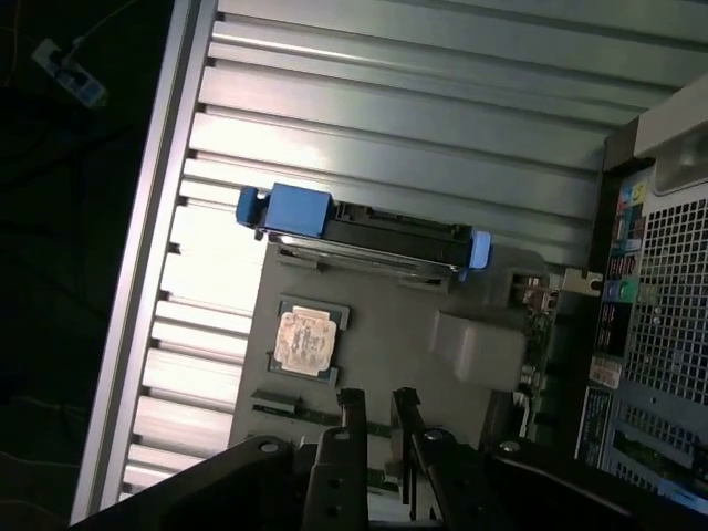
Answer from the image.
Prompt: Depth reading at the spot at [90, 196]?
A: 2046 millimeters B: 3613 millimeters C: 1159 millimeters D: 6377 millimeters
Response: C

Prompt: What's the z-distance of the spot at [590, 456] from the camera?
A: 309 millimeters B: 185 millimeters
Response: A

Prompt: Say whether the spot at [76, 270] is located less than 500 millimeters from the camera that shot this.
A: No B: Yes
Response: A

Prompt: Check whether the distance from the camera to the spot at [584, 212] exceeds 200 millimeters.
A: Yes B: No
Response: A

Prompt: Report the point-to-point distance between the spot at [584, 212] and the spot at [238, 267].
A: 189 millimeters B: 280 millimeters
Response: B

Prompt: How far does the spot at [284, 268] sit from the spot at [90, 196]?
A: 1062 millimeters B: 1513 millimeters C: 3067 millimeters D: 2154 millimeters
Response: A

